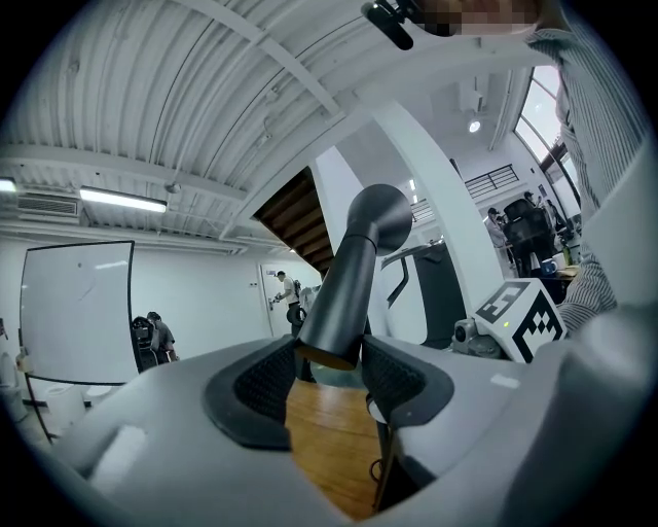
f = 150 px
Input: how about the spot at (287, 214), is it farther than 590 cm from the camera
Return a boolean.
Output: false
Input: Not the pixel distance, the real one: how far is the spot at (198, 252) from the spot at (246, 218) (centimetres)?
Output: 150 cm
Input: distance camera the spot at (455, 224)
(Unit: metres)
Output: 0.70 m
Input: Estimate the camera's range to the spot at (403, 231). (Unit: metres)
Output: 0.19 m
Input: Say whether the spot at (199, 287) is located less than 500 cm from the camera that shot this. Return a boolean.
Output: true
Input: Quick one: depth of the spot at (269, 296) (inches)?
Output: 150 in
